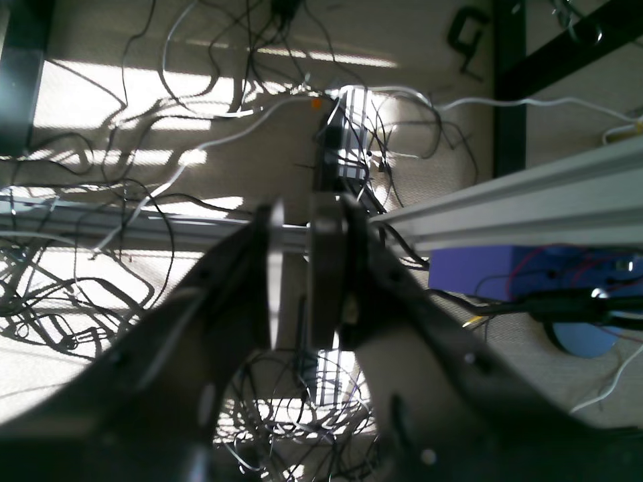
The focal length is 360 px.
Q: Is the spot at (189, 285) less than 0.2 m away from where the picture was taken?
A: yes
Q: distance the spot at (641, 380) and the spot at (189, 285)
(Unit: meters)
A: 1.265
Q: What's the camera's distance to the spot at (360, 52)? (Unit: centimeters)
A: 86.1
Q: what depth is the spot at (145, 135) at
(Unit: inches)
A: 29.9
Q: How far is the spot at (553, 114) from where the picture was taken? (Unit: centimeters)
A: 92.8
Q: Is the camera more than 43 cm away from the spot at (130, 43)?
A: yes
